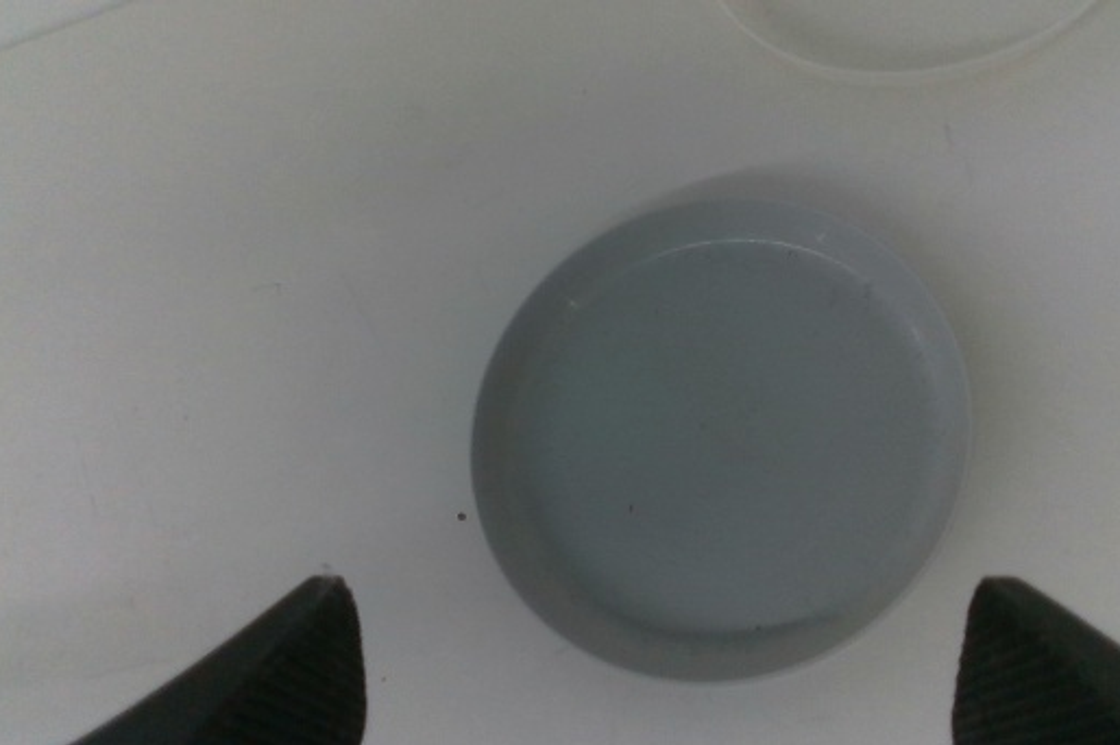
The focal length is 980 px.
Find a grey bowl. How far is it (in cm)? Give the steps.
Position in the image: (720, 454)
Edge pixels: (473, 440), (968, 440)
Size in the image = 968 - 473 = 495 px
Physical size ~ 18.6 cm
Distance = focal length * physical size / size in the image = 980 * 18.6 / 495 = 36.8 cm
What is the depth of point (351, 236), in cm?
45.9
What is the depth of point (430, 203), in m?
0.455
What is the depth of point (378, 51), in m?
0.492
